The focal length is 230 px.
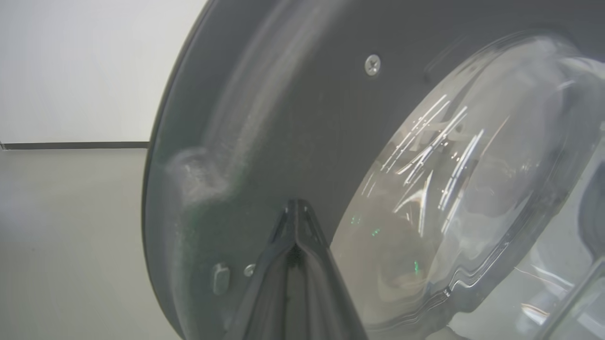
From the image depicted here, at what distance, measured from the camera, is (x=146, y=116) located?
899 mm

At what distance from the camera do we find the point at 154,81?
2.780 ft

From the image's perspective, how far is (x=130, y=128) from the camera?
2.956 ft

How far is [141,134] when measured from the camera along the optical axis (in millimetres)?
923

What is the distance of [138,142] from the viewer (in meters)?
0.934

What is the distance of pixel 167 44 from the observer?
800mm
